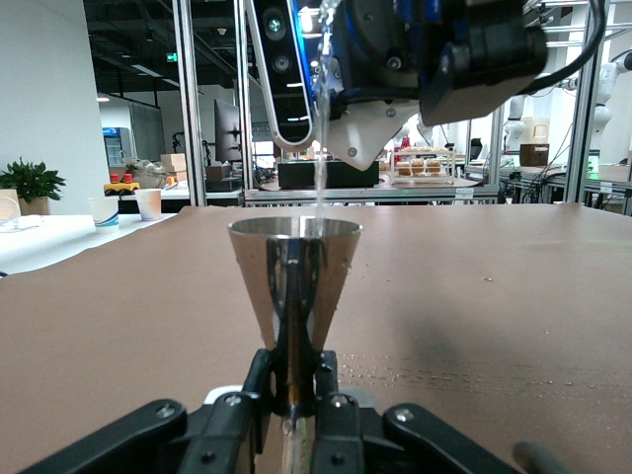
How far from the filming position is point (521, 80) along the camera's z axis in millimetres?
164

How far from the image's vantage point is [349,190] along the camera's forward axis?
1.783 meters

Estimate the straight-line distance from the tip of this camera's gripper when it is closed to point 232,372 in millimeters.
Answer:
157

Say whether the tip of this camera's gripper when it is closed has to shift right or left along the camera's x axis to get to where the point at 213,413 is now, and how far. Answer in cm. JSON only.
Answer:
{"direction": "left", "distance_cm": 2.1}

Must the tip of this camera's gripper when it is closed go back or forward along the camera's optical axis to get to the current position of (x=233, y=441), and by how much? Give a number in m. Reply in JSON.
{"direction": "back", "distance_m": 0.071}

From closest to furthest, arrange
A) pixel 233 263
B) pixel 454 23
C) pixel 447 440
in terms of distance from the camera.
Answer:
pixel 447 440, pixel 454 23, pixel 233 263

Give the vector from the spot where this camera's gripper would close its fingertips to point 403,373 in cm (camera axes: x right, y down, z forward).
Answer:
(7.6, 4.1, 13.3)

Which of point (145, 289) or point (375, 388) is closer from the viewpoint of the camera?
point (375, 388)

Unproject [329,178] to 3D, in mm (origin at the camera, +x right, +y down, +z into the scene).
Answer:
(49, -301, 1830)

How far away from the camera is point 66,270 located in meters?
0.593

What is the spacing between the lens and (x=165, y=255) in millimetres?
669

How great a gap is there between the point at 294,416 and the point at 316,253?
6.3 cm

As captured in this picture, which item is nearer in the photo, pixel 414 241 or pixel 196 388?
pixel 196 388

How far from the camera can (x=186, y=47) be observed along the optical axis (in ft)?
3.629

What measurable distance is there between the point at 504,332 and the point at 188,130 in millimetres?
1071

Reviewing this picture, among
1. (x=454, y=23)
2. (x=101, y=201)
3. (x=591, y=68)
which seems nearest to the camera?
(x=454, y=23)

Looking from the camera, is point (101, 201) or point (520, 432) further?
point (101, 201)

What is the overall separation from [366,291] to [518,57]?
34.9 centimetres

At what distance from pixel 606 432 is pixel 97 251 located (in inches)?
30.26

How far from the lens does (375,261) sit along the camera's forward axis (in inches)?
23.81

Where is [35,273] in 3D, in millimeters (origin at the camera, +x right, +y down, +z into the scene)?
(-438, 49, 585)

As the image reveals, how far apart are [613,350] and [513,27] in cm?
29.9

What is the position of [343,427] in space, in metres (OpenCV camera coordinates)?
(0.007, 0.050, 0.103)

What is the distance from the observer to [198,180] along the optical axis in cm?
119.9

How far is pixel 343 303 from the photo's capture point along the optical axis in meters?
0.439

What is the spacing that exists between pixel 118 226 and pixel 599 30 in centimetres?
101.3

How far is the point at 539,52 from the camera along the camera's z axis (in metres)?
0.156
